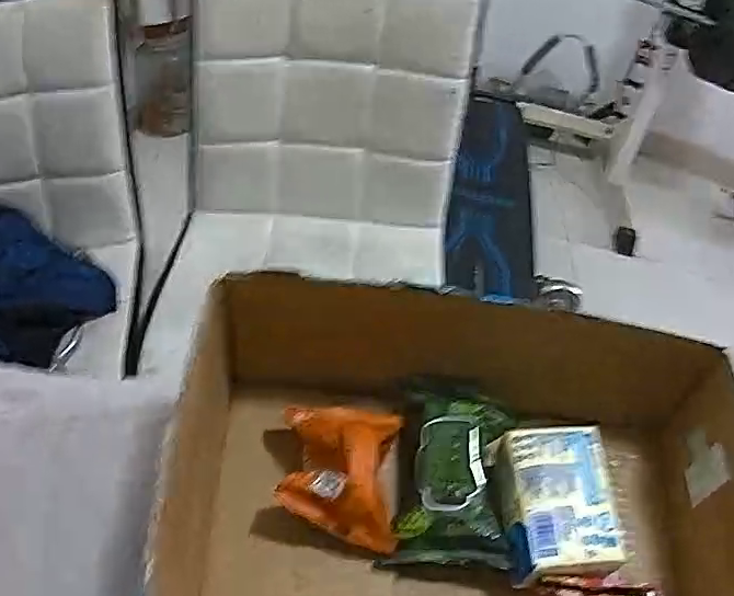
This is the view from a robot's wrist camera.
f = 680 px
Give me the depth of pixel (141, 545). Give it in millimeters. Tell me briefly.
The range from the camera to pixel (141, 545) is 380 mm.
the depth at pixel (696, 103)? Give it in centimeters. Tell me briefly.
Seen from the camera, pixel (696, 103) lies at a depth of 206.4 cm.
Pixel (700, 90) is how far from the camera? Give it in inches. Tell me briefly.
The range from the camera to pixel (700, 90) is 79.5 in.
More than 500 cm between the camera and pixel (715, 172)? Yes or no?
No
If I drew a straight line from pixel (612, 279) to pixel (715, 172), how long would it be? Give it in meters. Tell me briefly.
Measured point to point, pixel (612, 279) and pixel (715, 172) are 0.905 m apart.
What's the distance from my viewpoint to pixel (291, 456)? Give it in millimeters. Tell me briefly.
Pixel (291, 456) sits 429 mm from the camera.
